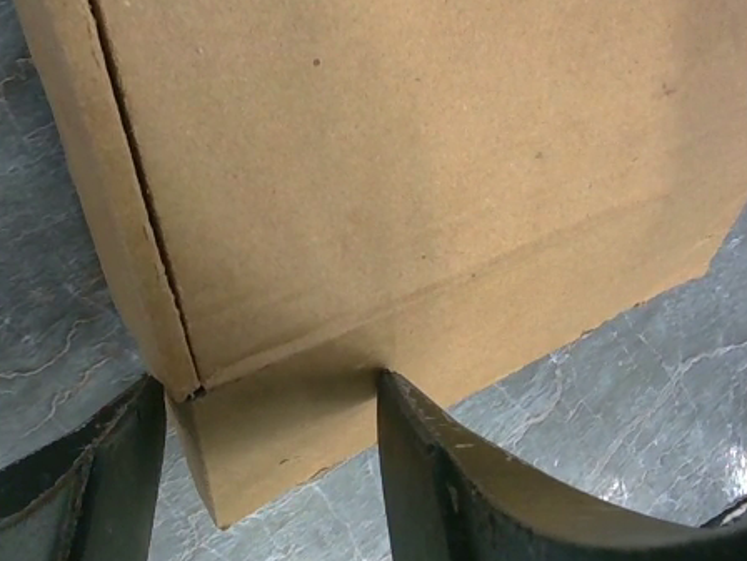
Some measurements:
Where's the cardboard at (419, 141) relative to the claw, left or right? Right
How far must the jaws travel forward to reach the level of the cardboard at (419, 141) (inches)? ~0.8 in
